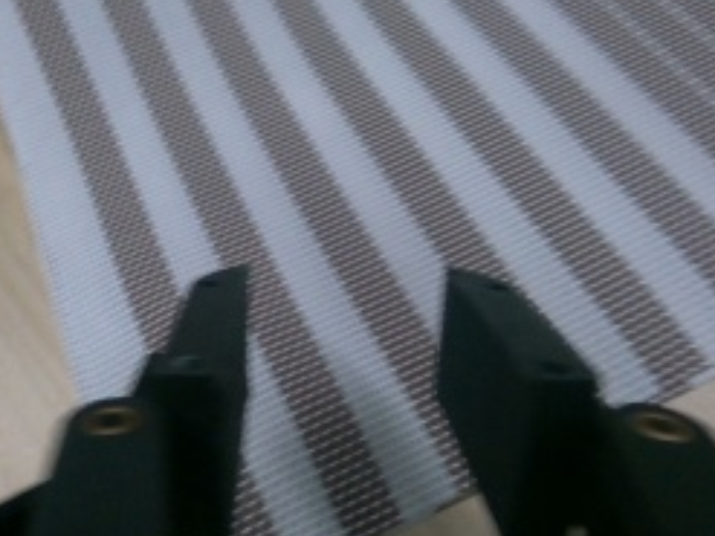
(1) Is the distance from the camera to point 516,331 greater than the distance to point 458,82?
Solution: no
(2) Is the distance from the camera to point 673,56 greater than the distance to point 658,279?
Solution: yes
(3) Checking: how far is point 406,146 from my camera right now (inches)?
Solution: 6.4 in
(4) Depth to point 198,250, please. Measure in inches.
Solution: 5.9 in
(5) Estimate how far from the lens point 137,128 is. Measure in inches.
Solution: 6.6 in
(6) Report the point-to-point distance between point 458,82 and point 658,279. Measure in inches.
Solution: 2.8 in
